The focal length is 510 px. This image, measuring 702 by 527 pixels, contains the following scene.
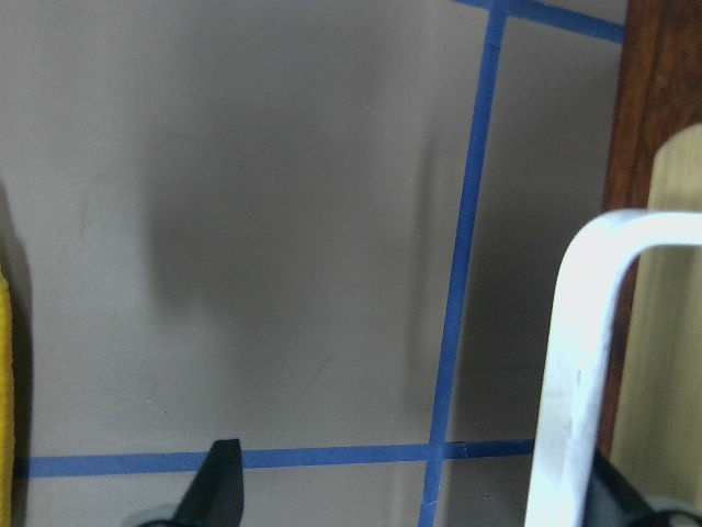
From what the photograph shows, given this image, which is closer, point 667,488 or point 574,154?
point 667,488

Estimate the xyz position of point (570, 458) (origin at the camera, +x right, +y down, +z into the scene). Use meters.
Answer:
(0.053, 0.047, 0.124)

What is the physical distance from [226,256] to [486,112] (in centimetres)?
15.1

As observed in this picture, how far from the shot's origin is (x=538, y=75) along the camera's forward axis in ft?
0.880

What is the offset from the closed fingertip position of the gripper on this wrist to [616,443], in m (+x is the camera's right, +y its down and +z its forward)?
(0.074, 0.001, 0.007)

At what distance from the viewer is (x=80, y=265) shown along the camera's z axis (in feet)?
0.729

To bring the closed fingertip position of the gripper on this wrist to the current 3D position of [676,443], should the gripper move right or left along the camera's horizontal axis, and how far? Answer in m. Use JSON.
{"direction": "right", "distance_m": 0.082}

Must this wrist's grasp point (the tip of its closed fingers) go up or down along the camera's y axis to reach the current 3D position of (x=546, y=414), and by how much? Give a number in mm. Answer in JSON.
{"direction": "up", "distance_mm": 19}

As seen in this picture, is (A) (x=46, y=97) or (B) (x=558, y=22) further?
(B) (x=558, y=22)

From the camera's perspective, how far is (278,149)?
0.237 metres

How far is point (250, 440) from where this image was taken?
0.844 ft

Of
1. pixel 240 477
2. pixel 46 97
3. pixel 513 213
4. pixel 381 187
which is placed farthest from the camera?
pixel 513 213

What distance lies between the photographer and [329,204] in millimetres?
248

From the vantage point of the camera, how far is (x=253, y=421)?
25.6cm

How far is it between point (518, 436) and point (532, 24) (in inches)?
9.06

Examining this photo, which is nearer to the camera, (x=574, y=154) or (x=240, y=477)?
(x=240, y=477)

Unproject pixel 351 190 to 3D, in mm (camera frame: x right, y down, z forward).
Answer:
(-1, -37, 250)

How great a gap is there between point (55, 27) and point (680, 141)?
0.236m

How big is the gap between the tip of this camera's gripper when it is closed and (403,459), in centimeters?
13.4

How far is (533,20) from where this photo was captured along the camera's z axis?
0.861 feet

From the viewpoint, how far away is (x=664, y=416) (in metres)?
0.151

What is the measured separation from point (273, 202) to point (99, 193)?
0.075 meters

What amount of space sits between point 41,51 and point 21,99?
21 millimetres

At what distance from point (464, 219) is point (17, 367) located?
22.3 centimetres

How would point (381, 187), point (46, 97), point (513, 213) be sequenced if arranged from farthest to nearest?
1. point (513, 213)
2. point (381, 187)
3. point (46, 97)

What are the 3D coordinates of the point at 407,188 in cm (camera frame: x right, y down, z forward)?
(2.7, -3.9, 25.8)

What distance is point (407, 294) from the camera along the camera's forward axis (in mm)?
268
